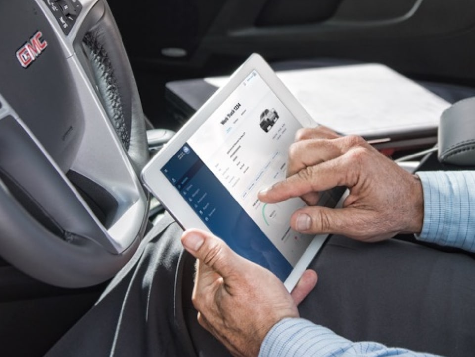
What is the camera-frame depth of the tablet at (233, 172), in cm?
75.6
